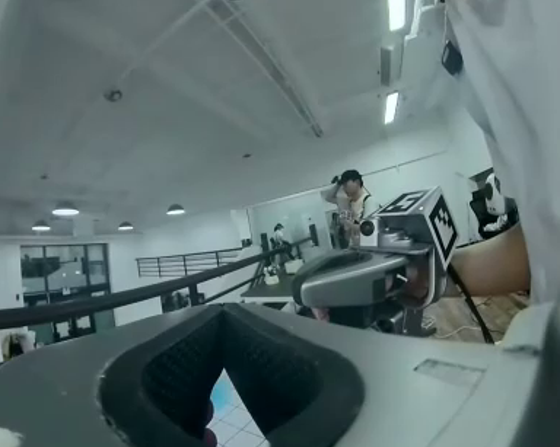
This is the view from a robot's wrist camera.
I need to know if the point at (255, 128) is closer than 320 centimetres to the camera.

Nope

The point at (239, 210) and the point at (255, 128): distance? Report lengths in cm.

They're about 201.6 centimetres apart.

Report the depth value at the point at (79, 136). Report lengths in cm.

Looks like 237.9 centimetres.

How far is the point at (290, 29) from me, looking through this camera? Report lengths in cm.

195.4 centimetres.

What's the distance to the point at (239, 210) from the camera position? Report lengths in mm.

It's 5243 millimetres away.

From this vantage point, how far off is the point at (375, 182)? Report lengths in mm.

The depth is 4875 millimetres.

